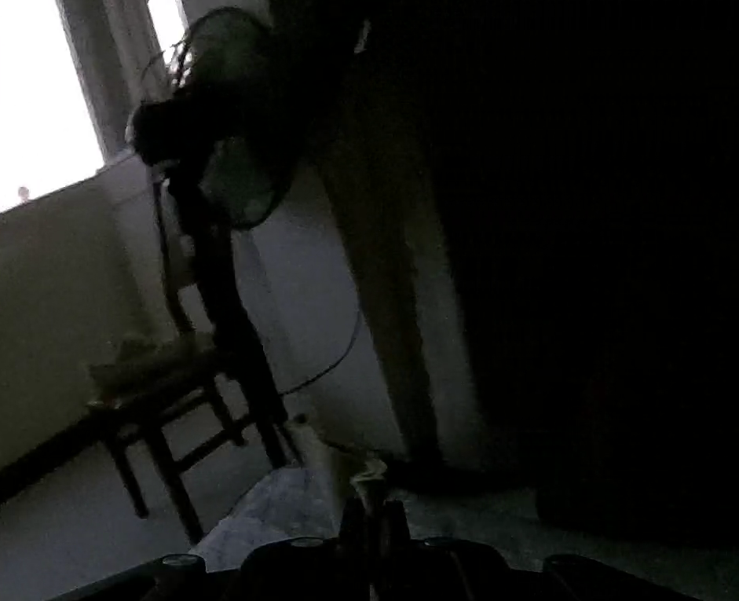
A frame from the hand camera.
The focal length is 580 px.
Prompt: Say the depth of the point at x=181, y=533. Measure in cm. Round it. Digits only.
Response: 127

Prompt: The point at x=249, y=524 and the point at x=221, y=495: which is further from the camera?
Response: point at x=221, y=495

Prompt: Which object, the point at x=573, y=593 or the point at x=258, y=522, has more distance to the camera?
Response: point at x=258, y=522

